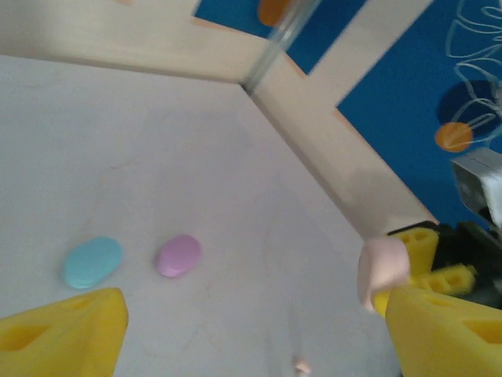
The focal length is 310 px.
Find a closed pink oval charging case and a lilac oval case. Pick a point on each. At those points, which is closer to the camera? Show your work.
Closed pink oval charging case: pixel (382, 269), depth ≈ 21.4 cm
Lilac oval case: pixel (179, 255), depth ≈ 37.2 cm
Comparison: 21.4 < 37.2
Closer: closed pink oval charging case
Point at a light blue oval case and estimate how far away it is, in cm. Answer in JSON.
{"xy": [92, 261], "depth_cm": 31.1}
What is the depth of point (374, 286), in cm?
21.6
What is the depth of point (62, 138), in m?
0.412
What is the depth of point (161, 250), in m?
0.365
